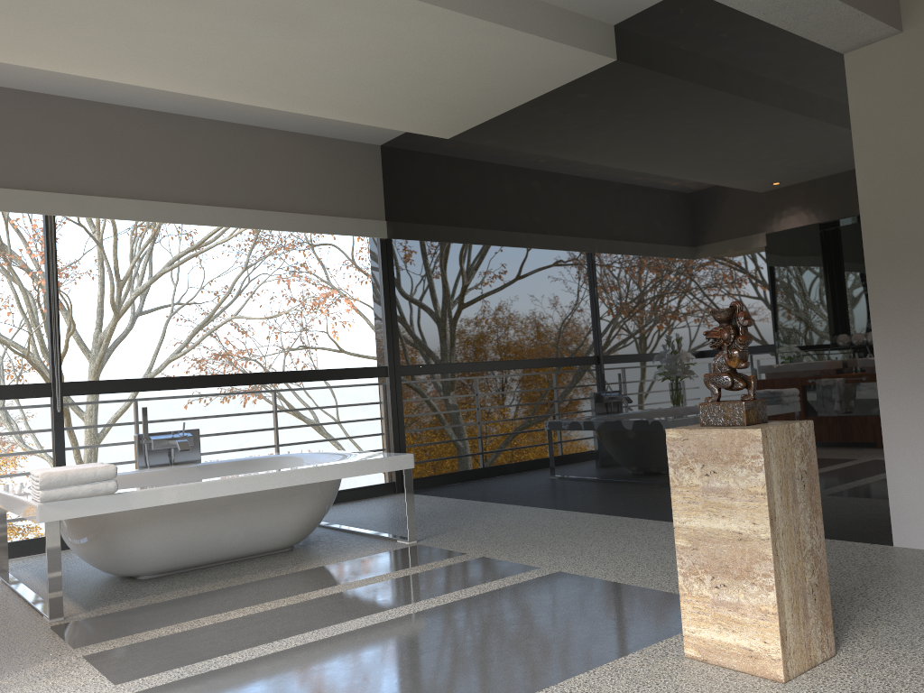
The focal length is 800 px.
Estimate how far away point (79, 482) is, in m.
3.53
